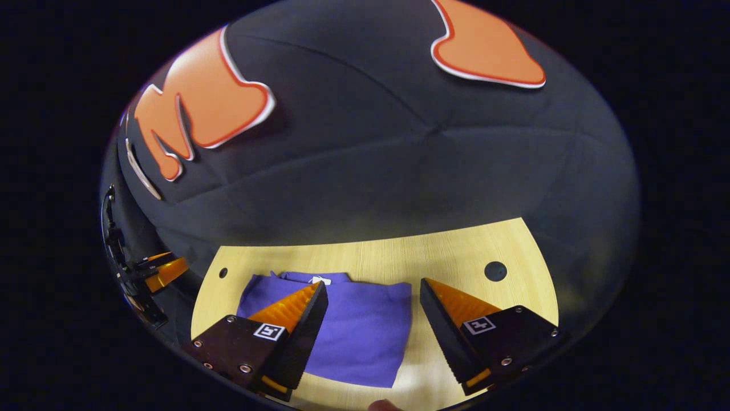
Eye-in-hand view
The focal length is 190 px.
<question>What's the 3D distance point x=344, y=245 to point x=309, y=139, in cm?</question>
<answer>35 cm</answer>
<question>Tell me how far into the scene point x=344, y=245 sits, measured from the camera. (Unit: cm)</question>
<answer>47 cm</answer>
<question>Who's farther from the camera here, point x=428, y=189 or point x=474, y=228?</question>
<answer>point x=474, y=228</answer>
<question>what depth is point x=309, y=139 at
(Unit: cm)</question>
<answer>19 cm</answer>
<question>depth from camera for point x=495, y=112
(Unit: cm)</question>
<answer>14 cm</answer>
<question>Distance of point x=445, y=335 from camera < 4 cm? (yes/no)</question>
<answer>no</answer>
